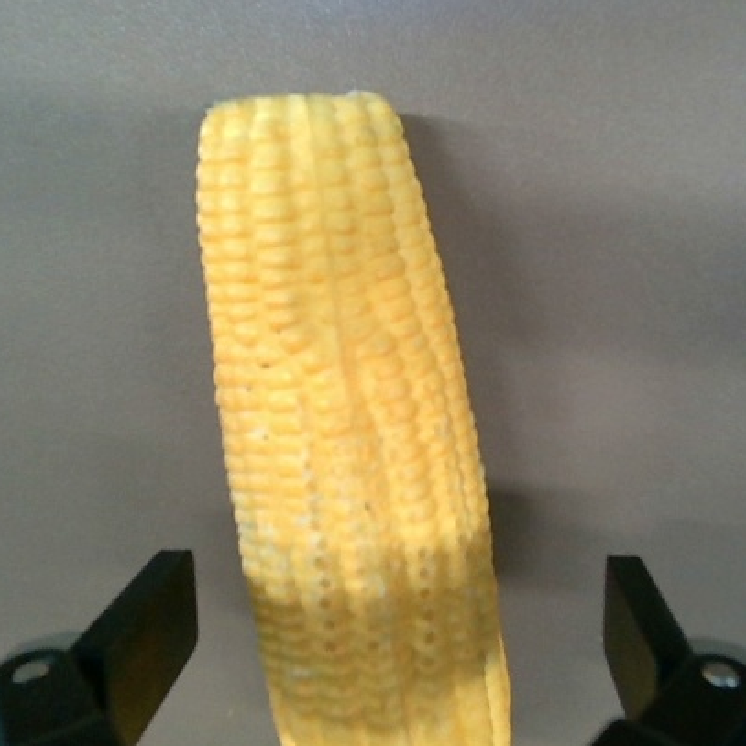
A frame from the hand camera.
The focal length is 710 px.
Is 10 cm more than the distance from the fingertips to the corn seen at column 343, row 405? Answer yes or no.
Yes
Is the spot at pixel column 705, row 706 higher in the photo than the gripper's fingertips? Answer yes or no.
No
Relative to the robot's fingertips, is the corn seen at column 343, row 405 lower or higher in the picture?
Higher
